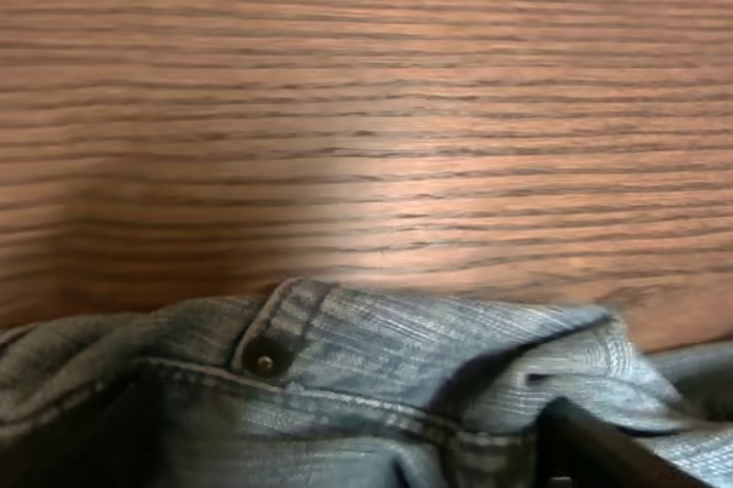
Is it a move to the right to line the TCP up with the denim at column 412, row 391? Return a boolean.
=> True
